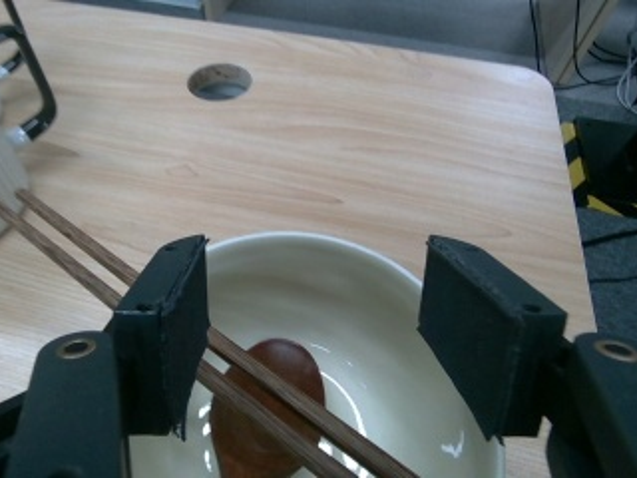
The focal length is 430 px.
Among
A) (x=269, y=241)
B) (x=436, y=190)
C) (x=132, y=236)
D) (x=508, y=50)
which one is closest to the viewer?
(x=269, y=241)

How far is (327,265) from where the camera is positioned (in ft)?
0.536

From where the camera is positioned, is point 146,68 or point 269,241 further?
point 146,68

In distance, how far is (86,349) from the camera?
0.063 metres

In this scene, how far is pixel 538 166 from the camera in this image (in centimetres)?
29.3

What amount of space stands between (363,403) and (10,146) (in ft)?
0.767

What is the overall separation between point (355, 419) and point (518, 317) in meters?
0.121

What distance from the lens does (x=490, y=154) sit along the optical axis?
297mm

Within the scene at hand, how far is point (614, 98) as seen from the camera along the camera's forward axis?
1.374m

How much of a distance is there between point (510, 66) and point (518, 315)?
1.135 ft

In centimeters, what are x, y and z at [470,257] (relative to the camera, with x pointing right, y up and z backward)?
(3.2, -0.4, -9.4)

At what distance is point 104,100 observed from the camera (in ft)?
1.005

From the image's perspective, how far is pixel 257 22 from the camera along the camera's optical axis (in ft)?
5.013

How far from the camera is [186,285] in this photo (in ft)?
0.260

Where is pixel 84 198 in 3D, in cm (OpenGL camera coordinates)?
(-14.2, 2.5, -24.9)

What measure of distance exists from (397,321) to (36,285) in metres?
0.183

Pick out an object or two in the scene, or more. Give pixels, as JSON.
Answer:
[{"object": "brown spoon", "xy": [271, 405]}]

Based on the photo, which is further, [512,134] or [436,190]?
[512,134]
